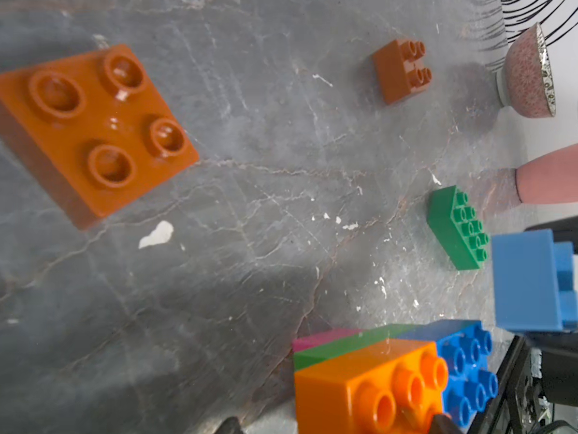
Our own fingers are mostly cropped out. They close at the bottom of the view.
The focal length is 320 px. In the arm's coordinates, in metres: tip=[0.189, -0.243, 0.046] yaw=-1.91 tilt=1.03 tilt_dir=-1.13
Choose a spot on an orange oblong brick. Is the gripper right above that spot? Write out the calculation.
Orange oblong brick: pixel (368, 401)
Spot straight below the gripper: (334, 426)
Error right in the picture: about -0.011 m (as if seen from straight overhead; perspective puts the point's pixel right of the landing spot)
Error up in the picture: about 0.012 m
Picture right, in the arm's axes = (cos(yaw), sin(yaw)) = (cos(-1.91), sin(-1.91)) = (-0.333, -0.943)
Picture up, in the arm's axes = (-sin(yaw), cos(yaw)) = (0.943, -0.333)
Move = error right * picture right + error up * picture up = -0.011 * (-0.333, -0.943) + 0.012 * (0.943, -0.333) = (0.015, 0.006) m
Target = tip + move = (0.189, -0.243) + (0.015, 0.006) = (0.204, -0.237) m
Length of the move = sqrt(0.015^2 + 0.006^2) = 0.016 m
Lined up (within 0.02 m)? 0.016 < 0.02, so yes
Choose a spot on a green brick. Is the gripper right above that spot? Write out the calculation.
Green brick: pixel (455, 224)
Spot straight below the gripper: (334, 426)
Error right in the picture: about 0.159 m
Error up in the picture: about 0.088 m
Picture right, in the arm's axes = (cos(yaw), sin(yaw)) = (cos(-1.91), sin(-1.91)) = (-0.333, -0.943)
Picture up, in the arm's axes = (-sin(yaw), cos(yaw)) = (0.943, -0.333)
Move = error right * picture right + error up * picture up = 0.159 * (-0.333, -0.943) + 0.088 * (0.943, -0.333) = (0.030, -0.179) m
Target = tip + move = (0.189, -0.243) + (0.030, -0.179) = (0.219, -0.422) m
Length of the move = sqrt(0.030^2 + (-0.179)^2) = 0.181 m
Lined up (within 0.02 m)? 0.181 >= 0.02, so no
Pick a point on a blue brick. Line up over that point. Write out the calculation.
Blue brick: pixel (532, 262)
Spot straight below the gripper: (334, 426)
Error right in the picture: about 0.050 m
Error up in the picture: about 0.046 m
Picture right, in the arm's axes = (cos(yaw), sin(yaw)) = (cos(-1.91), sin(-1.91)) = (-0.333, -0.943)
Picture up, in the arm's axes = (-sin(yaw), cos(yaw)) = (0.943, -0.333)
Move = error right * picture right + error up * picture up = 0.050 * (-0.333, -0.943) + 0.046 * (0.943, -0.333) = (0.027, -0.062) m
Target = tip + move = (0.189, -0.243) + (0.027, -0.062) = (0.216, -0.305) m
Length of the move = sqrt(0.027^2 + (-0.062)^2) = 0.068 m
Lined up before the move (within 0.02 m)? 0.068 >= 0.02, so no
